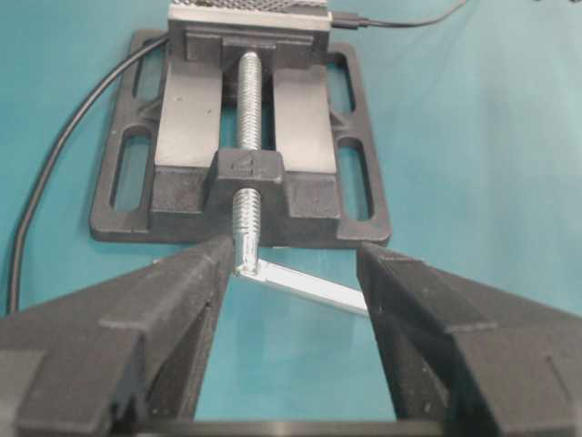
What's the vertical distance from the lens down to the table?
The camera is 10.4 inches above the table.
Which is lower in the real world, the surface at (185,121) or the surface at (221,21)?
Of the surface at (185,121) and the surface at (221,21), the surface at (185,121) is lower.
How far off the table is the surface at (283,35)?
The surface at (283,35) is 2.0 inches above the table.
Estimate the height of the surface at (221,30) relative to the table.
The surface at (221,30) is 2.0 inches above the table.
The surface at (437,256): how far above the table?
Relative to the table, the height of the surface at (437,256) is 0.0 inches.
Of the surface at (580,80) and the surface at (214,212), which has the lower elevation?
Of the surface at (580,80) and the surface at (214,212), the surface at (580,80) is lower.
